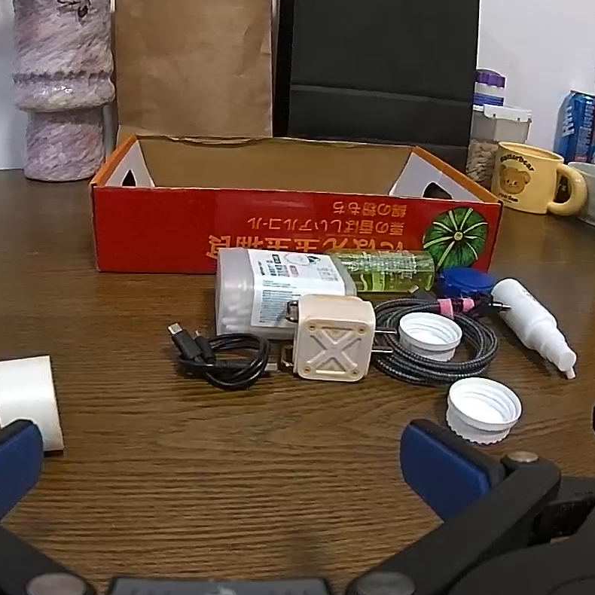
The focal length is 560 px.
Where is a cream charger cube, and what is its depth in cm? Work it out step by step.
Position in the image: (331, 349)
Edges: (331, 381), (335, 294)
Size in pixels = √((335 − 331)² + (381 − 294)²) = 87 px
Actual size ≈ 5.0 cm
Distance = focal length × actual size / size in pixels = 560 × 5.0 / 87 = 32.2 cm
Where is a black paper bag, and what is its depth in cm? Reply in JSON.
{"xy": [376, 38], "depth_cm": 64.2}
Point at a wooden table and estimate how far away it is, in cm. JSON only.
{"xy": [150, 483], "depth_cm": 23.8}
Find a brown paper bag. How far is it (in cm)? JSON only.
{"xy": [193, 55], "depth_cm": 68.2}
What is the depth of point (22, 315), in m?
0.373
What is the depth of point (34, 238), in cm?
50.8
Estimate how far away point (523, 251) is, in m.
0.529
